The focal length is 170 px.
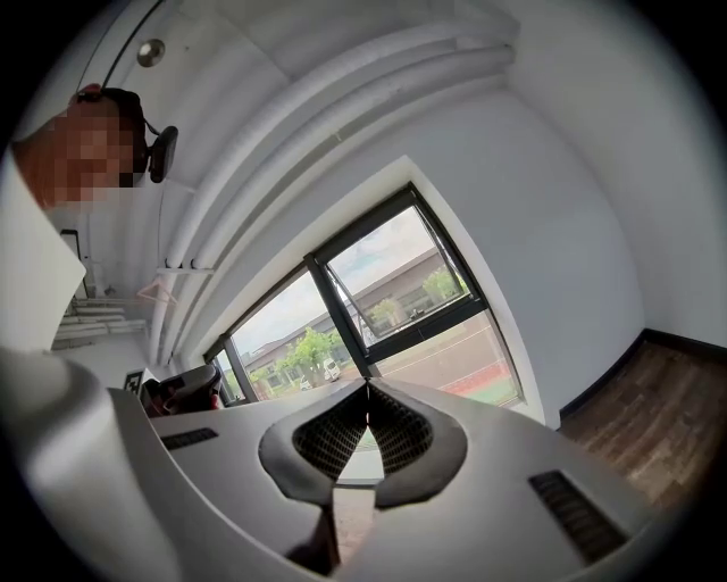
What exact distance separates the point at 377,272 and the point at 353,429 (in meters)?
1.208

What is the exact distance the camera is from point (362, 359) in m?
1.123

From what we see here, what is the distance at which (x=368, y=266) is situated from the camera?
50.21 inches

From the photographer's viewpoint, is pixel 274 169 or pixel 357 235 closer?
pixel 274 169

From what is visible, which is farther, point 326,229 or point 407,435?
point 326,229

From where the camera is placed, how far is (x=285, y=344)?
1.519 m

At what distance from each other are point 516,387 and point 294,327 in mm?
1864

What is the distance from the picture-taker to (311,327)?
139.9cm

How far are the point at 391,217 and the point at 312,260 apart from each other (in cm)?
63.8

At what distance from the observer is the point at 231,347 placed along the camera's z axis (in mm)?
1760

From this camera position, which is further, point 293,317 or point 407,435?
point 293,317

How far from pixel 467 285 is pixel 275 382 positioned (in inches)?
78.91

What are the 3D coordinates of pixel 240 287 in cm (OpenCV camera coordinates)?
(-97.8, -5.9, 115.6)

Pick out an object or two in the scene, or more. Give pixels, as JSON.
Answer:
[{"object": "window", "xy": [387, 283]}]

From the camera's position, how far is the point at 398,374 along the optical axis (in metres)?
1.185

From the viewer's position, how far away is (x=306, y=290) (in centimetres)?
137.9

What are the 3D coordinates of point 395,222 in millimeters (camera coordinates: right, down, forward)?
(213, -521, 1169)

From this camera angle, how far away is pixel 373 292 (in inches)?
51.81
